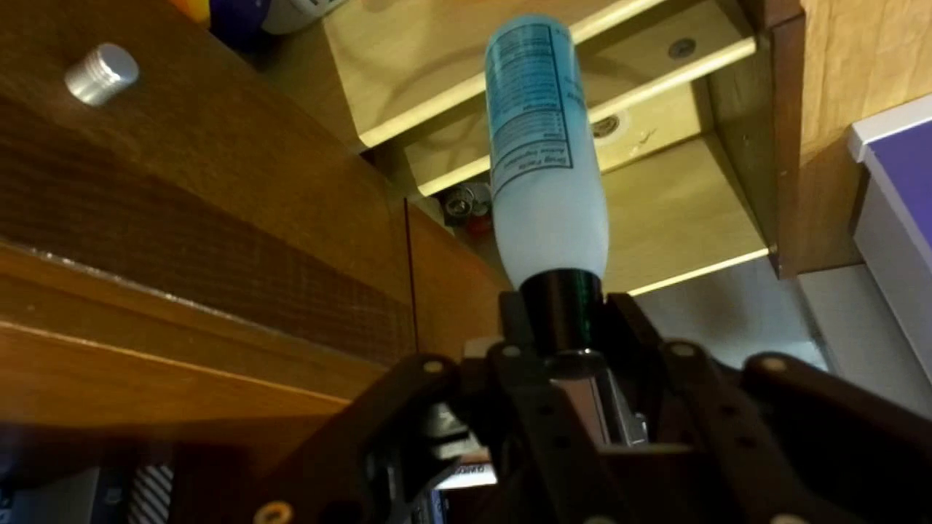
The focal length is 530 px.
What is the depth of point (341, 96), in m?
0.335
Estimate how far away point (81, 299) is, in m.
0.159
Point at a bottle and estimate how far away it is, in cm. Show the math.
Position in the image: (548, 193)
Endpoints: (492, 190), (600, 178)
Apparent size = √((600 − 492)² + (190 − 178)²) = 109 px
True size ≈ 3.6 cm
Distance = focal length × true size / apparent size = 530 × 3.6 / 109 = 17.5 cm
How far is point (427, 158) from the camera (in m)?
0.367
